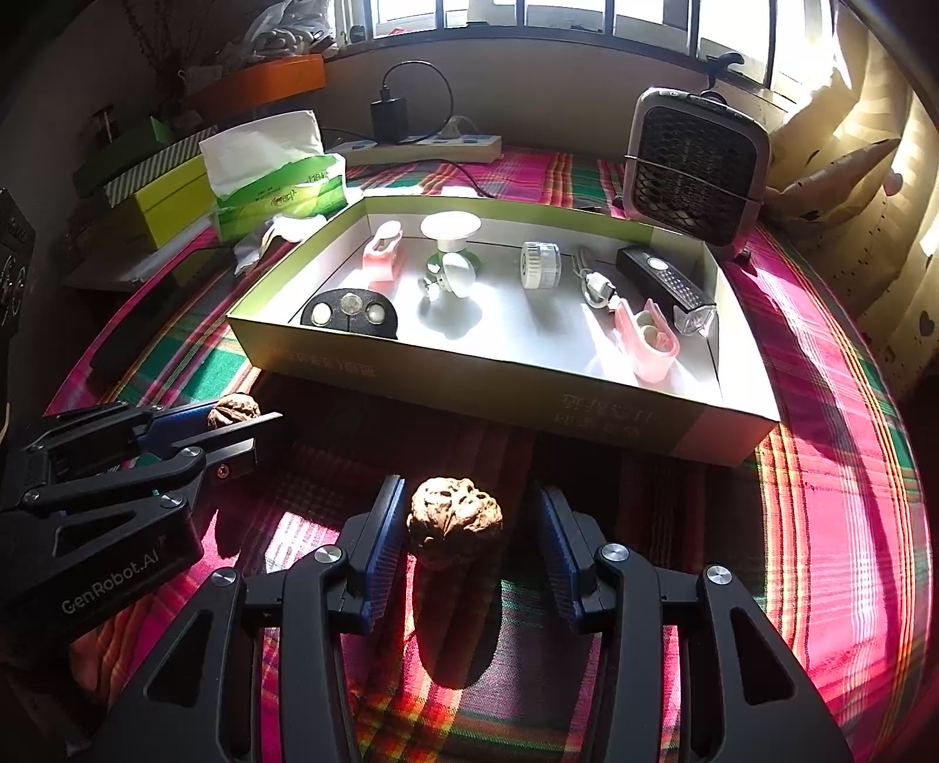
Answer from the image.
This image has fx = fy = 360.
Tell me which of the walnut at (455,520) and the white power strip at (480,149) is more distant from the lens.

The white power strip.

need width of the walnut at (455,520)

~0.027 meters.

